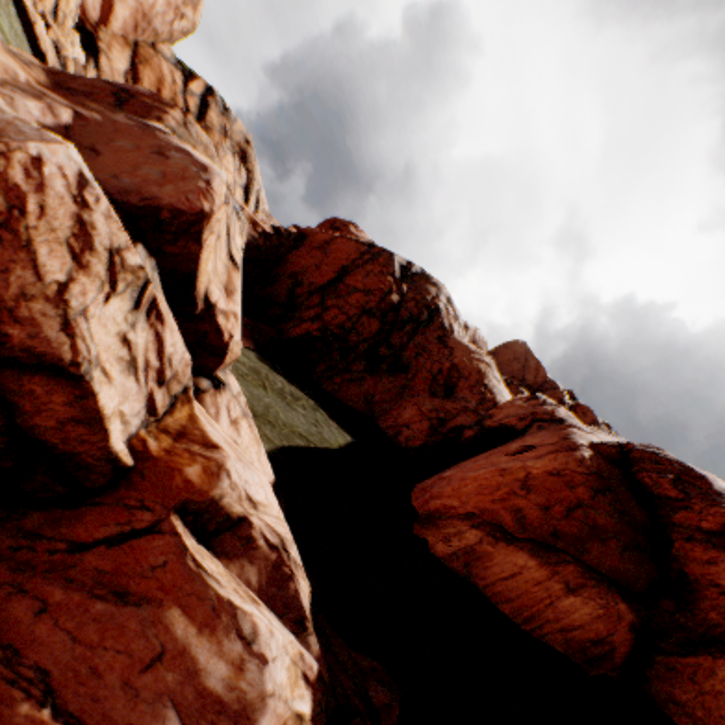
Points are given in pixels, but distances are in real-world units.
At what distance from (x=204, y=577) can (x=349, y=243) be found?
3307 centimetres

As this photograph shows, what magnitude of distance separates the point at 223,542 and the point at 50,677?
3829 mm

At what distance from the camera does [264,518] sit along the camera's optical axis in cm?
1169

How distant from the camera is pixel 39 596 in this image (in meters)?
8.09

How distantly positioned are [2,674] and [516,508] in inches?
634

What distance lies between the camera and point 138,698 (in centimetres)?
743

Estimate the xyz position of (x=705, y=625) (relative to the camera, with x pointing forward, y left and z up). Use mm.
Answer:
(17482, -10381, -8083)

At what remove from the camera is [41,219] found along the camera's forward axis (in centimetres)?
930

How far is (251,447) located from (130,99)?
9.73m

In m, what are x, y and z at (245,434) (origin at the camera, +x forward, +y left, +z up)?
(16.39, 3.30, -2.14)

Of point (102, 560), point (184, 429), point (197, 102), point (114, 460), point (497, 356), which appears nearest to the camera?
point (102, 560)

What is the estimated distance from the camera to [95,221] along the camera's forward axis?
10157mm

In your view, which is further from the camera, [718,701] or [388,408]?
[388,408]

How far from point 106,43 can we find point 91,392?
170 ft

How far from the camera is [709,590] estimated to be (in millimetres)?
17998

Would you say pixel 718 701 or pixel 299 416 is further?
pixel 299 416

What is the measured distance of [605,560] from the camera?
1885 cm

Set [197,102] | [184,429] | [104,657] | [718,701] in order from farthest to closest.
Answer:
1. [197,102]
2. [718,701]
3. [184,429]
4. [104,657]

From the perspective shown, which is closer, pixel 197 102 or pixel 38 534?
pixel 38 534

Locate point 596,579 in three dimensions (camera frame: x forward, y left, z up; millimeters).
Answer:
(17716, -7137, -6752)

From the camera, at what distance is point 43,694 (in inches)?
272

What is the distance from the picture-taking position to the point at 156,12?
55.1 meters

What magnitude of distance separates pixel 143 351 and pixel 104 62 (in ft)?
161
